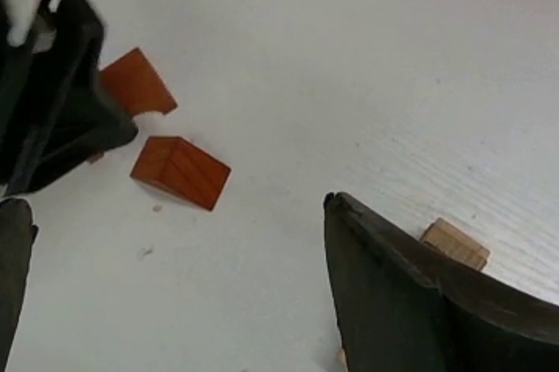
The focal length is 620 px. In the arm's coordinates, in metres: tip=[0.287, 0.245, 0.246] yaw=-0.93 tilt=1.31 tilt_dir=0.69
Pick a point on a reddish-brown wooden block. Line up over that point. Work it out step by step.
Reddish-brown wooden block: pixel (175, 167)
Where the gripper would land: (268, 323)
Gap right in the picture ≈ -0.046 m
Gap up in the picture ≈ 0.085 m
Picture right, in the arm's axes = (cos(yaw), sin(yaw)) = (cos(-0.93), sin(-0.93)) = (0.598, -0.802)
Picture up, in the arm's axes = (-sin(yaw), cos(yaw)) = (0.802, 0.598)
Move = gap right × picture right + gap up × picture up = -0.046 × (0.598, -0.802) + 0.085 × (0.802, 0.598) = (0.041, 0.088) m
Target = tip + move = (0.287, 0.245) + (0.041, 0.088) = (0.328, 0.333) m
Length of the move = √(0.041² + 0.088²) = 0.097 m
Lined up before the move (within 0.02 m)? 0.097 ≥ 0.02, so no
